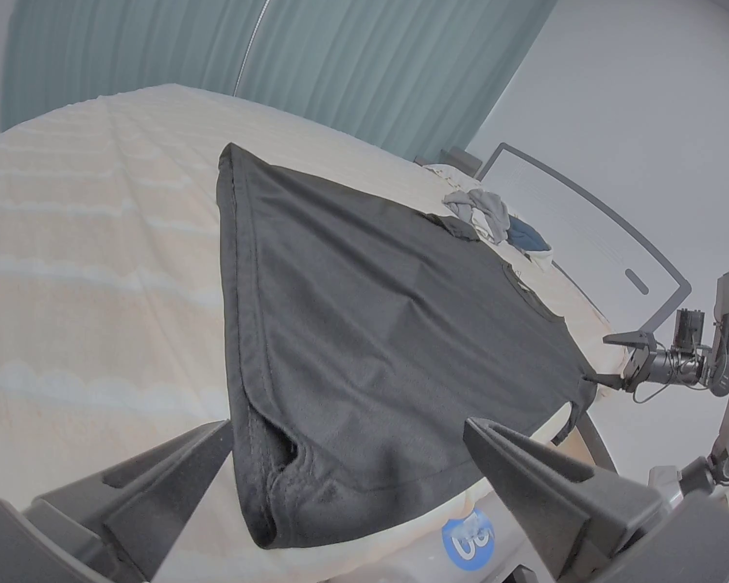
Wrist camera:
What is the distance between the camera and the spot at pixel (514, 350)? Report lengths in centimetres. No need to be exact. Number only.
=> 29
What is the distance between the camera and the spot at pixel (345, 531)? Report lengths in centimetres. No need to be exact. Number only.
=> 9
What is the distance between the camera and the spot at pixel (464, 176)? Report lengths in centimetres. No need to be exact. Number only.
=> 146
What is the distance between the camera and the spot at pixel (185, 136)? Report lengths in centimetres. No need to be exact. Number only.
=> 32
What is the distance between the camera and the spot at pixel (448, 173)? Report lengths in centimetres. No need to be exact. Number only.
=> 148
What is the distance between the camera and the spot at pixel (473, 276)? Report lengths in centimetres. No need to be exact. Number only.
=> 40
